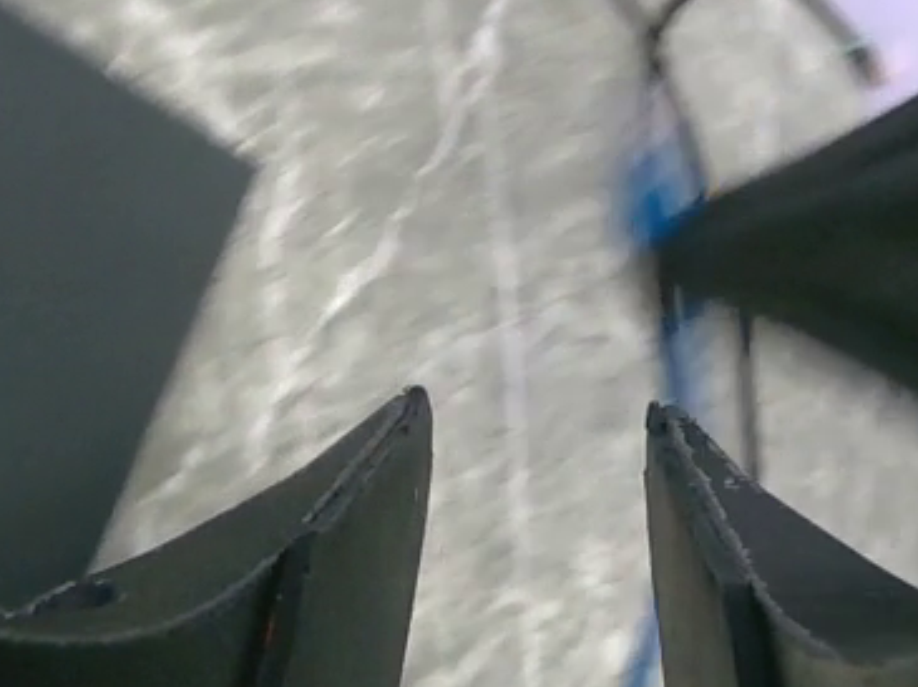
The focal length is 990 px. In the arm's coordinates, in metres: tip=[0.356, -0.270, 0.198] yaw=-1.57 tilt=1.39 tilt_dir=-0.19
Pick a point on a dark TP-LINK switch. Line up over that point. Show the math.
Dark TP-LINK switch: at (1, 227)
Going straight down, the gripper lands at: (79, 555)
Error right in the image ~ -0.046 m
Error up in the image ~ 0.072 m
Image right, in the arm's axes = (cos(yaw), sin(yaw)) = (cos(-1.57), sin(-1.57)) = (0.001, -1.000)
Image up, in the arm's axes = (-sin(yaw), cos(yaw)) = (1.000, 0.001)
Move = error right * image right + error up * image up = -0.046 * (0.001, -1.000) + 0.072 * (1.000, 0.001) = (0.072, 0.046) m
Target = tip + move = (0.356, -0.270) + (0.072, 0.046) = (0.428, -0.224) m
Distance to move = sqrt(0.072**2 + 0.046**2) = 0.085 m
Already lined up (within 0.02 m)? 0.085 >= 0.02, so no
